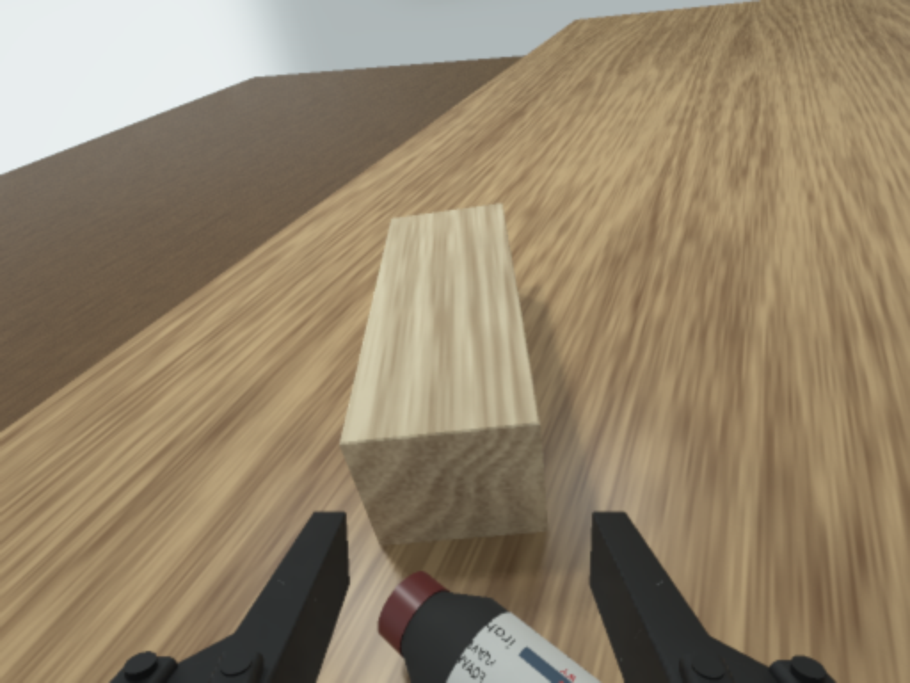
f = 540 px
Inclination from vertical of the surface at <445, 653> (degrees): 69
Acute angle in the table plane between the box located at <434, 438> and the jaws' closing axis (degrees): 89
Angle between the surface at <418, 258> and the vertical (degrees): 90
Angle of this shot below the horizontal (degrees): 36
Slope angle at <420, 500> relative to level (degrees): 90
